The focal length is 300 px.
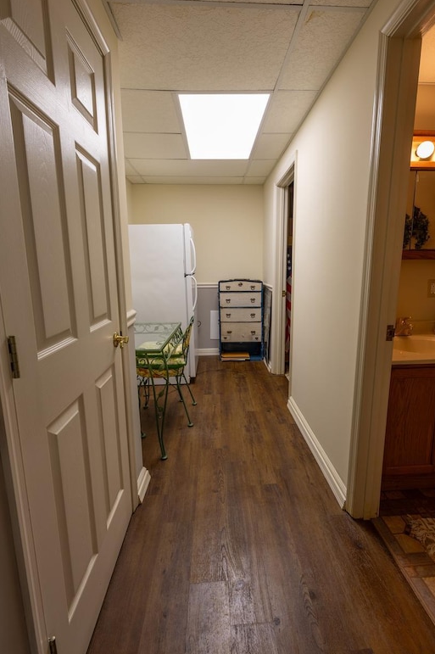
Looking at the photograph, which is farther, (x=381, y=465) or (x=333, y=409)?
(x=333, y=409)

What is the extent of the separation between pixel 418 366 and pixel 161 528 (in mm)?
1594

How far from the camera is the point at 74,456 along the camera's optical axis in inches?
39.8

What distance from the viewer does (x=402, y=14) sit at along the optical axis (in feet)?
3.48

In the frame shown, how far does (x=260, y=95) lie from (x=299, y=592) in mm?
2754

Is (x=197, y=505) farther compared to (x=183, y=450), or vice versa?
(x=183, y=450)

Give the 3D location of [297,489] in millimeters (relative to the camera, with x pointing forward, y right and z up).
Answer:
(1813, 486, -976)

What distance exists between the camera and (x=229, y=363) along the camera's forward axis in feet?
13.6

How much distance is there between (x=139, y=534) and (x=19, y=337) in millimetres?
1326

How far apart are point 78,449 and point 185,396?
2.16 meters

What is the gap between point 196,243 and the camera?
429cm

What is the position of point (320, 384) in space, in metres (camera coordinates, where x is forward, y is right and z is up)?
(2.05, 0.71, -0.39)

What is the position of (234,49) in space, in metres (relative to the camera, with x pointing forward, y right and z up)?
(1.55, 0.09, 1.46)

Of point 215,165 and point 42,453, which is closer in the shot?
point 42,453

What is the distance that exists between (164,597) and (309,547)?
680 mm

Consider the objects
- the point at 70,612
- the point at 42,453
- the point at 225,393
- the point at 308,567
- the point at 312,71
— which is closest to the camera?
the point at 42,453

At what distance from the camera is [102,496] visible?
125 cm

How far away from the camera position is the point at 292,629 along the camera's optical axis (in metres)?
1.12

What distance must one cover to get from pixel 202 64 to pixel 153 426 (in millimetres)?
2555

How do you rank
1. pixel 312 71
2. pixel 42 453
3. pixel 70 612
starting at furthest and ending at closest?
pixel 312 71
pixel 70 612
pixel 42 453

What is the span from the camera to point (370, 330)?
55.0 inches

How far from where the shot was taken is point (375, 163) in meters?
1.28

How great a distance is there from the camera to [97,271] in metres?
1.19
